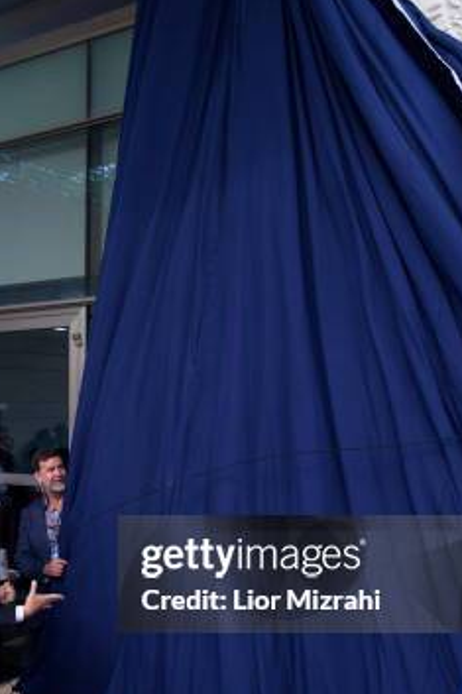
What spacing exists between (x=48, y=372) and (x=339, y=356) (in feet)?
10.1

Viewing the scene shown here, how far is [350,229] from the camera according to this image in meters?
2.50

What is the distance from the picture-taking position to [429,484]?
2.22m

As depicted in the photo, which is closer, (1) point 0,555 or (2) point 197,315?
(2) point 197,315

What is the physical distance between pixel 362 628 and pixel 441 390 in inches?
28.8

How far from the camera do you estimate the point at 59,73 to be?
5396 mm

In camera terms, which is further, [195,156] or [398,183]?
[195,156]

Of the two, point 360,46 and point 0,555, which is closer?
point 360,46

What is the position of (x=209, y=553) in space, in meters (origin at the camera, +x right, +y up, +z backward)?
(-0.07, -0.69, -2.51)

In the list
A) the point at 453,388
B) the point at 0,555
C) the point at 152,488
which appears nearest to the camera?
the point at 453,388

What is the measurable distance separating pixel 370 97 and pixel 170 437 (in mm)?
1305

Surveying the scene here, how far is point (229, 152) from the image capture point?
277 centimetres

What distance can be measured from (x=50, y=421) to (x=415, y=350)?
329 cm

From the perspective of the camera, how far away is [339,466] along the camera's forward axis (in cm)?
236

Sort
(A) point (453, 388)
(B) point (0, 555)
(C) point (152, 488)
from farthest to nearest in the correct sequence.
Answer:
1. (B) point (0, 555)
2. (C) point (152, 488)
3. (A) point (453, 388)

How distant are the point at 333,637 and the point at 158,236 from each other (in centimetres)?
154

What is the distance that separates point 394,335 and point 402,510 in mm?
531

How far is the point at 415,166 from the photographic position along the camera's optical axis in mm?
2363

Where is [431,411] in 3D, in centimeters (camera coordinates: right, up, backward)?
(59, -19, -225)

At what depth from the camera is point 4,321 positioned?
210 inches

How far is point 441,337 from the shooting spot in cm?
228

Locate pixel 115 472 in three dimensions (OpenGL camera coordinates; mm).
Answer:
(-429, -466, -2787)

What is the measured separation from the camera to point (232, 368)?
2.58m
